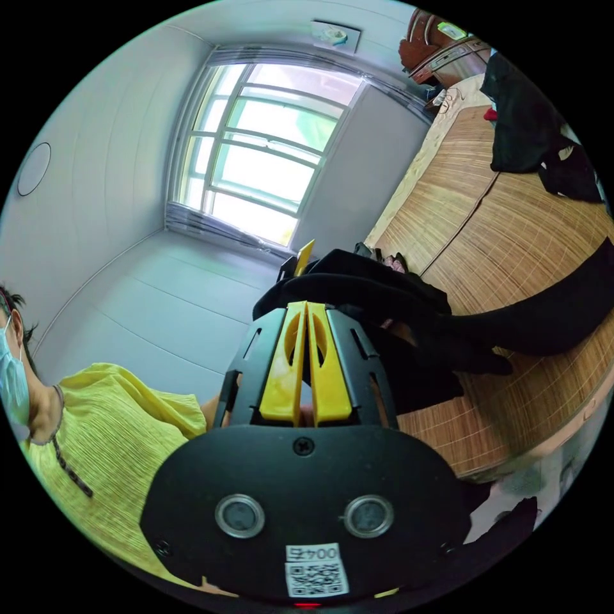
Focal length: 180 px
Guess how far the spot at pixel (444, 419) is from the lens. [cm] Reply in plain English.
From the viewpoint of this photo, the spot at pixel (444, 419) is 39 centimeters away.
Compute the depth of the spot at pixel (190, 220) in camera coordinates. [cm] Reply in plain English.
The camera is separated from the spot at pixel (190, 220) by 204 centimeters.
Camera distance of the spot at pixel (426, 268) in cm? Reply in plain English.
Along the camera's viewing axis, the spot at pixel (426, 268) is 69 centimeters out.
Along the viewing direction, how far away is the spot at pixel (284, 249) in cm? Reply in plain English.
The spot at pixel (284, 249) has a depth from the camera of 235 centimeters.
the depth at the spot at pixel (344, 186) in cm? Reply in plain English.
In this image, the depth of the spot at pixel (344, 186) is roughly 166 centimeters.
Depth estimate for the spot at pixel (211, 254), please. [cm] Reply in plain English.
In camera coordinates, the spot at pixel (211, 254) has a depth of 218 centimeters.
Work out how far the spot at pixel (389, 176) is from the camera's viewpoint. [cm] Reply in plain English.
The depth at the spot at pixel (389, 176) is 145 centimeters.
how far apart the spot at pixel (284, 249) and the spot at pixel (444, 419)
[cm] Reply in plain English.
The Euclidean distance from the spot at pixel (284, 249) to the spot at pixel (444, 419) measures 241 centimeters.
